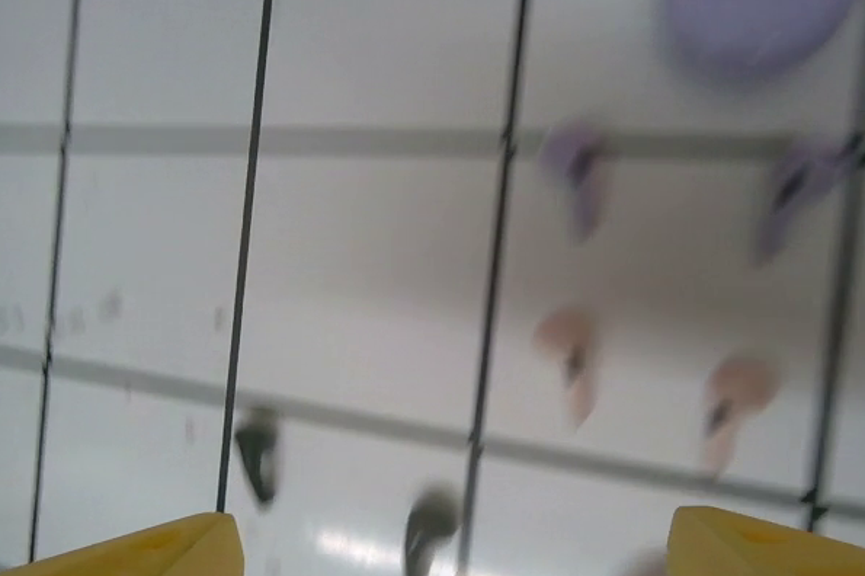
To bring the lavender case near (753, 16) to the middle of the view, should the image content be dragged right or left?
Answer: left
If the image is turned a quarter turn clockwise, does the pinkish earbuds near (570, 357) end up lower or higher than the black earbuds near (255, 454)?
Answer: lower
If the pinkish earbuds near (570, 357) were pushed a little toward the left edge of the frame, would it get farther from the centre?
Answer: no
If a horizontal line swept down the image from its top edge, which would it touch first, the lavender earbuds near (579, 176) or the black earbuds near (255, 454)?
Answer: the lavender earbuds
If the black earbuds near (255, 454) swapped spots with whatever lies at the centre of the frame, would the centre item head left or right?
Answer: left
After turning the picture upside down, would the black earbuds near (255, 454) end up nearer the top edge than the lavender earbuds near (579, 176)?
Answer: yes
